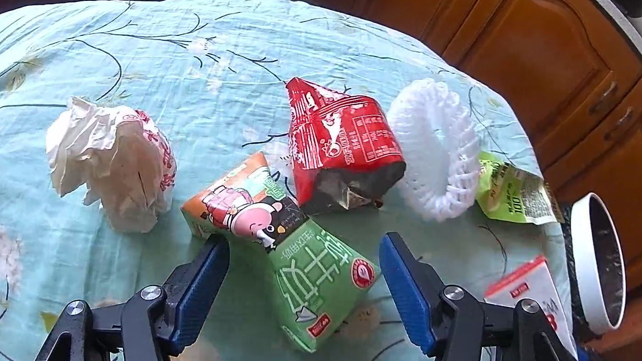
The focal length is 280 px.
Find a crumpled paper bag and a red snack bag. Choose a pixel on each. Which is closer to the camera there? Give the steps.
Crumpled paper bag: pixel (109, 157), depth ~ 8.7 cm
Red snack bag: pixel (342, 148), depth ~ 12.9 cm
Compare the depths: 8.7 < 12.9
Answer: crumpled paper bag
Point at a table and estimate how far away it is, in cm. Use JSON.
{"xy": [177, 46], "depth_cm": 20.5}
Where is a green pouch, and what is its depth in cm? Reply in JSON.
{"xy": [512, 194], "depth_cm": 18.8}
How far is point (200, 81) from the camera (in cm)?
19.0
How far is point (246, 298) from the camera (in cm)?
12.4
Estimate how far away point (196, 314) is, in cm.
7.8
